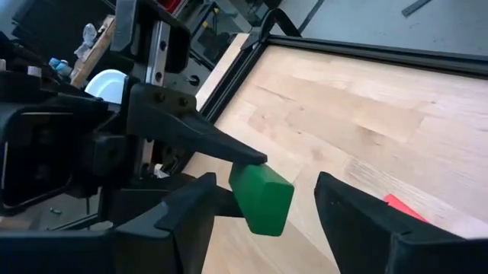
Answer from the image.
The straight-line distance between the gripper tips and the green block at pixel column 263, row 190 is 0.7 centimeters.
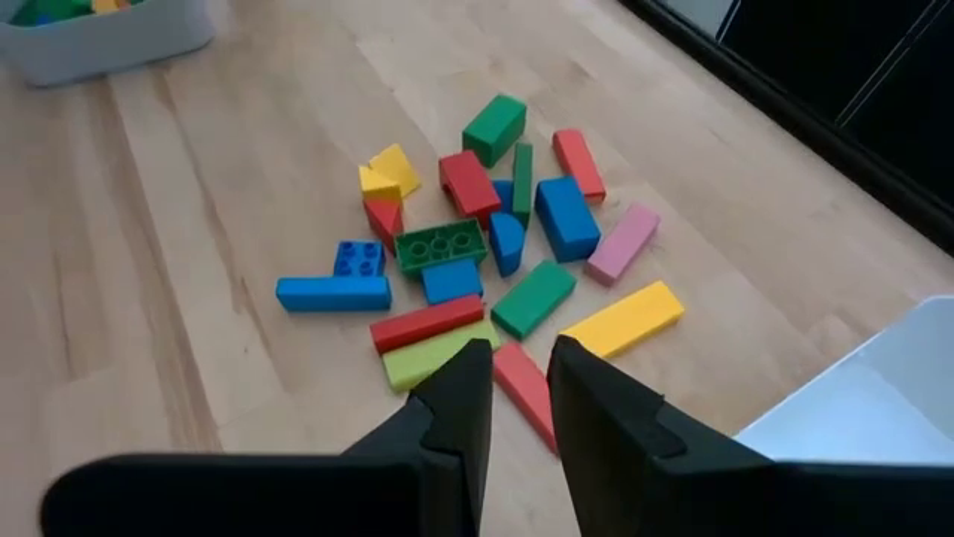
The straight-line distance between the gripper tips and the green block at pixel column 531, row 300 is 23.3 centimeters.
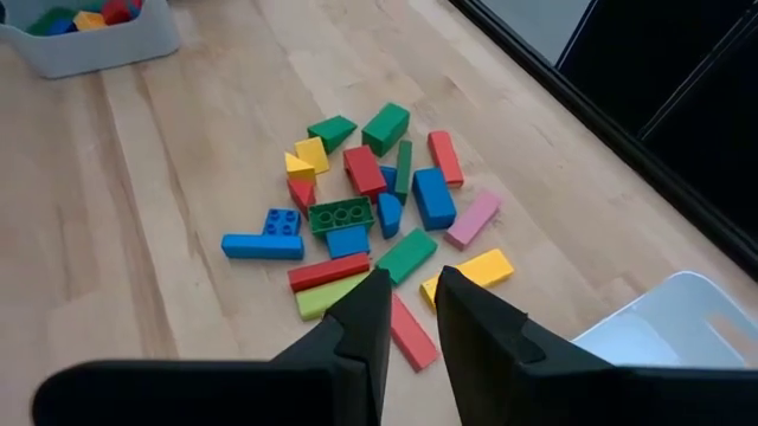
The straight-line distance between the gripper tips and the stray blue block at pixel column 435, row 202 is 28.9 centimeters.
